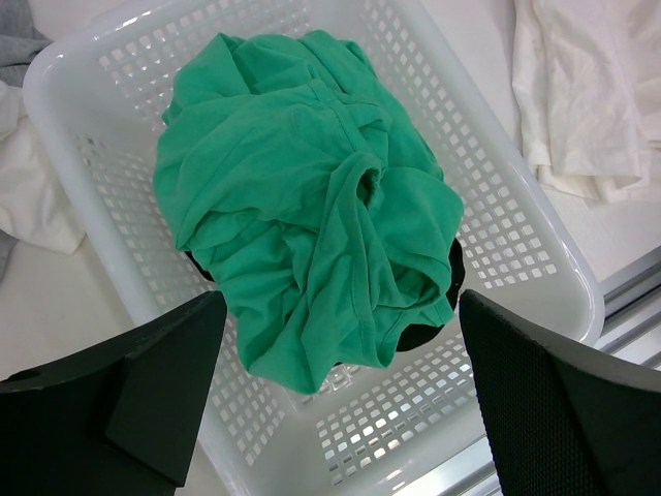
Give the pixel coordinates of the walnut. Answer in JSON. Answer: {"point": null}
